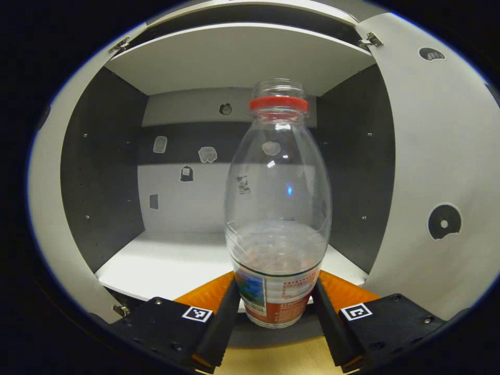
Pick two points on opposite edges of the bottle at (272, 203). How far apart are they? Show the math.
True span ≈ 5.6 cm
Edges: (225, 203), (331, 203)
Apparent span = 331 − 225 = 106 px
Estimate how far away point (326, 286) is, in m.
0.10
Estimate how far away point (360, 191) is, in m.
0.26
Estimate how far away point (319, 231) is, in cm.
8.0
